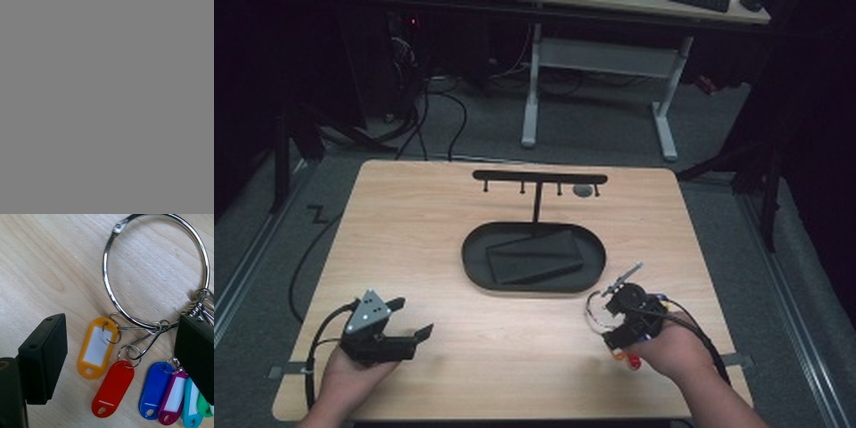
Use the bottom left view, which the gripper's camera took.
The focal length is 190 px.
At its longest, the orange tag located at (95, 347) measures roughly 48mm.
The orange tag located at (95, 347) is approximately 22mm in width.
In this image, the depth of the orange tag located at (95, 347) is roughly 144mm.
